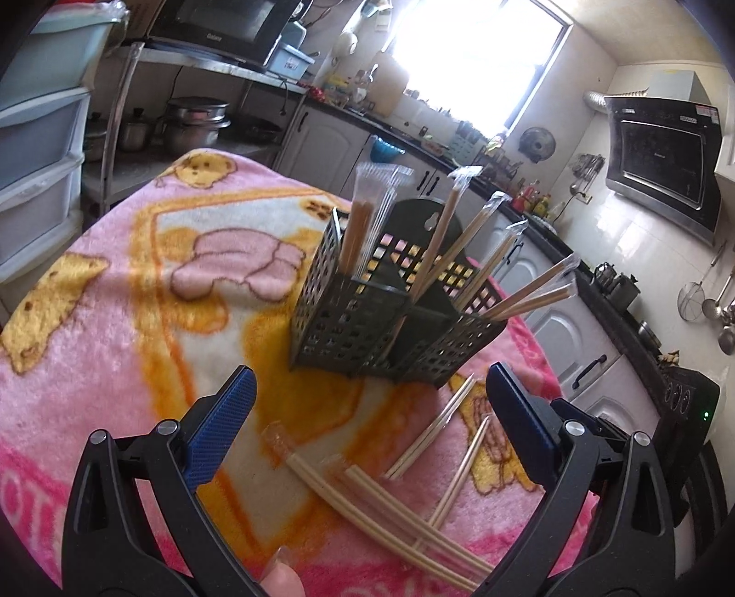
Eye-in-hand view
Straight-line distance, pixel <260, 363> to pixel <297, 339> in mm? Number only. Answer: 39
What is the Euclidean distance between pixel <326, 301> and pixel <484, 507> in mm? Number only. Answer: 240
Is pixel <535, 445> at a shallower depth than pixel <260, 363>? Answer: yes
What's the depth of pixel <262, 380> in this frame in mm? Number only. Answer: 209
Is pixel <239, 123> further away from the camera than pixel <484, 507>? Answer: yes
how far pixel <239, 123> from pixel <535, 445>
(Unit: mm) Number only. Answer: 1480
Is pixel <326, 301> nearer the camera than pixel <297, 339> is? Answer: yes
